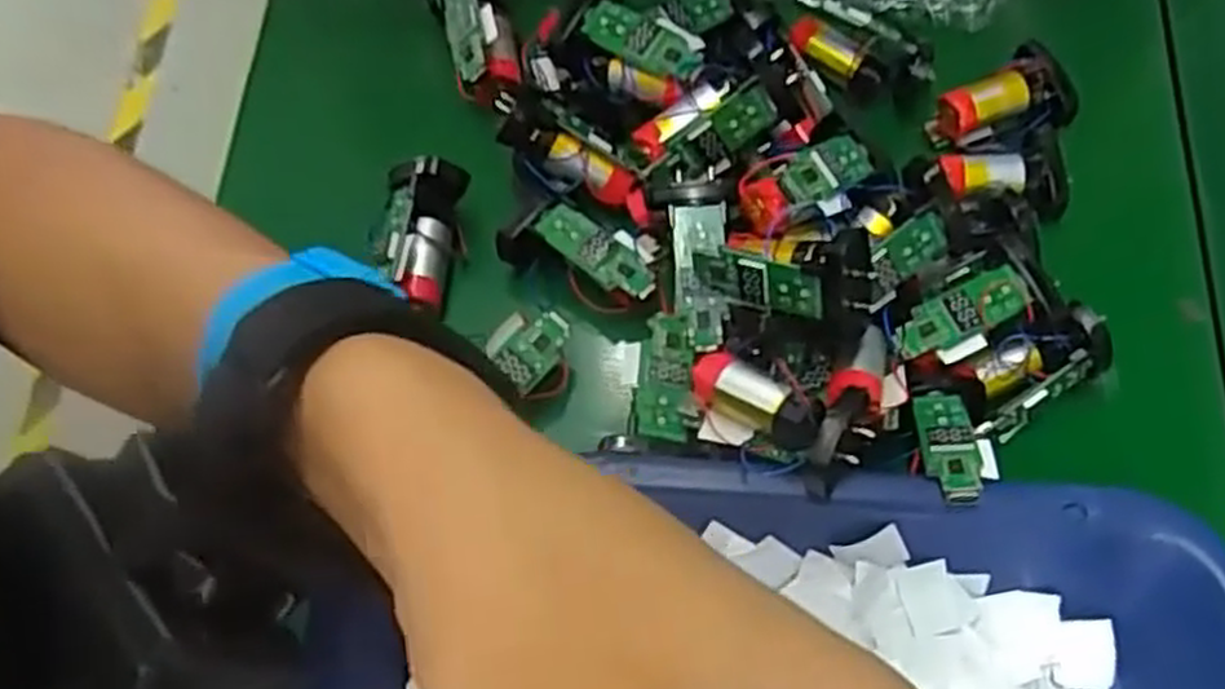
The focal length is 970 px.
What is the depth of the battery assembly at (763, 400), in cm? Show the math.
Edge pixels: (692, 365), (818, 431)
True size ≈ 3.9 cm
Size in the image = √((818 − 692)² + (431 − 365)²) = 142 px
Distance from the camera = focal length × true size ÷ size in the image = 970 × 3.9 ÷ 142 = 26.6 cm
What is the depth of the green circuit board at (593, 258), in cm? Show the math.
Edge pixels: (542, 210), (653, 292)
True size ≈ 4.4 cm
Size in the image = √((653 − 542)² + (292 − 210)²) = 138 px
Distance from the camera = focal length × true size ÷ size in the image = 970 × 4.4 ÷ 138 = 30.9 cm
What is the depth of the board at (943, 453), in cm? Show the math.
Edge pixels: (938, 390), (960, 503)
True size ≈ 3.3 cm
Size in the image = √((960 − 938)² + (503 − 390)²) = 115 px
Distance from the camera = focal length × true size ÷ size in the image = 970 × 3.3 ÷ 115 = 27.8 cm
